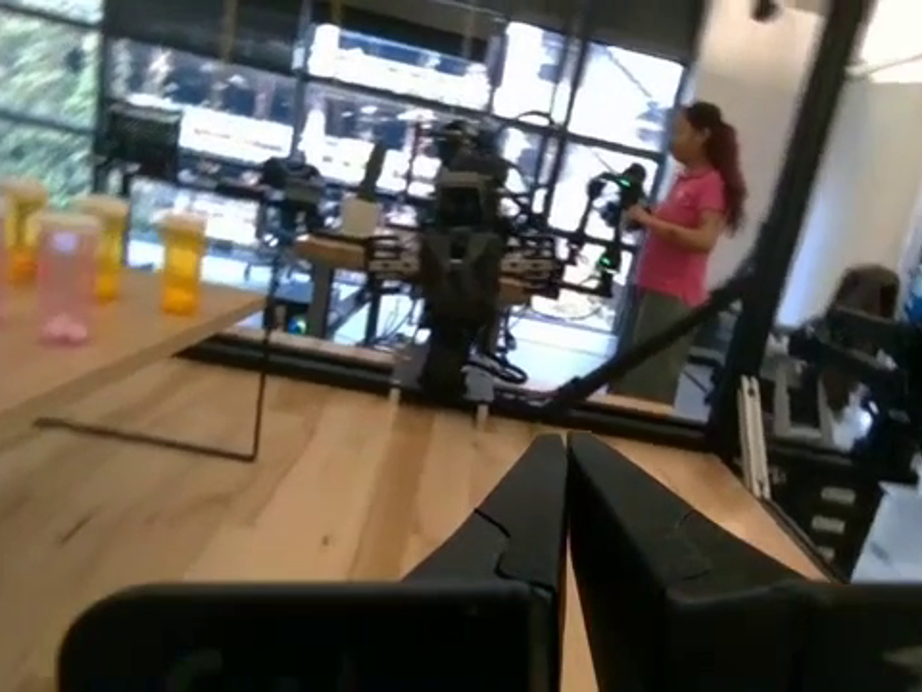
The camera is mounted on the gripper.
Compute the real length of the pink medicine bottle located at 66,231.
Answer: 0.062 m
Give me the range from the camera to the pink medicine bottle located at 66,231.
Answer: 0.290 m
